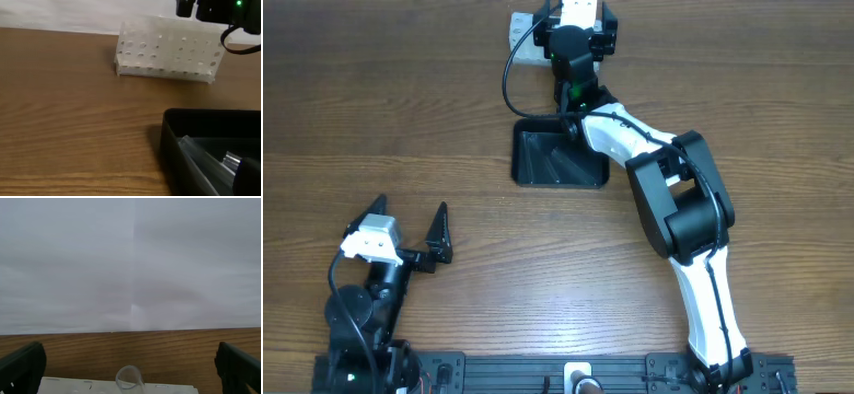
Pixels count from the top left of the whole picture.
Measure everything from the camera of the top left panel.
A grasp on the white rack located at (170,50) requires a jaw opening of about 10 cm.
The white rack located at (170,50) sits 49 cm from the camera.
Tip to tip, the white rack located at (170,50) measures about 19 cm.
